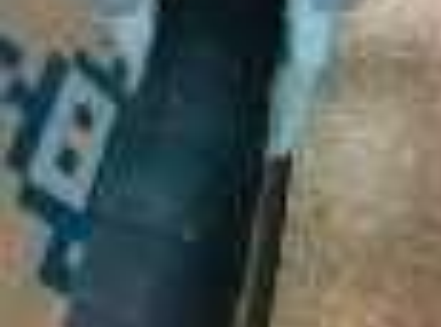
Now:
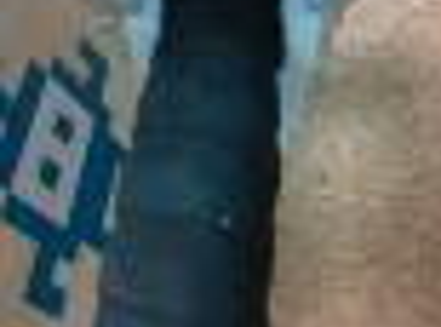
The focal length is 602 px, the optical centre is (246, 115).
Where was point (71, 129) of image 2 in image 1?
moved
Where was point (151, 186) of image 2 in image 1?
moved
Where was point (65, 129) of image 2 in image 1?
moved
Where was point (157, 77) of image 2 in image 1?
moved
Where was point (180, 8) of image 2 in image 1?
moved
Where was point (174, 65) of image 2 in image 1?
moved
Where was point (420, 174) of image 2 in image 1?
out of view
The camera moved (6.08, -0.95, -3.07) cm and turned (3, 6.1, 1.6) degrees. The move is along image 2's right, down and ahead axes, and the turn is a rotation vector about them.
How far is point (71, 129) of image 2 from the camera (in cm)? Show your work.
Match in image 1: it moved, so can't triangulate
Depth by eye ≈ 17.1 cm
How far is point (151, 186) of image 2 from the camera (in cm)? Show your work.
Match in image 1: it moved, so can't triangulate
Depth by eye ≈ 12.8 cm
